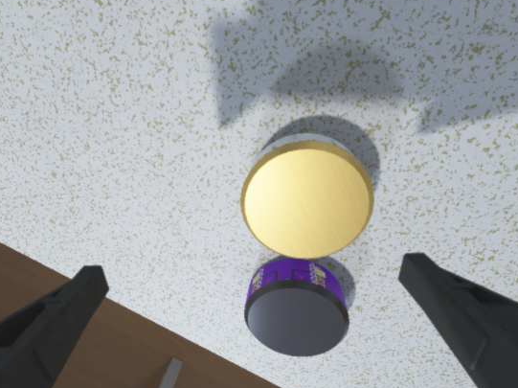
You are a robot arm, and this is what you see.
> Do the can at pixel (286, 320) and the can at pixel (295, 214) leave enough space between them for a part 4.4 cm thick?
nope
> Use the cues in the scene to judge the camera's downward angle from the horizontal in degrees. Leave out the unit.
66
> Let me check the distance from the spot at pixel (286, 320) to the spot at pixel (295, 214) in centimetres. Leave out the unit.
9.7
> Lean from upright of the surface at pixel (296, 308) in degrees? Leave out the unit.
90
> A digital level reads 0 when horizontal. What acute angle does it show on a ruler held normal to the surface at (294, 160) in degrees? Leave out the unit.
90
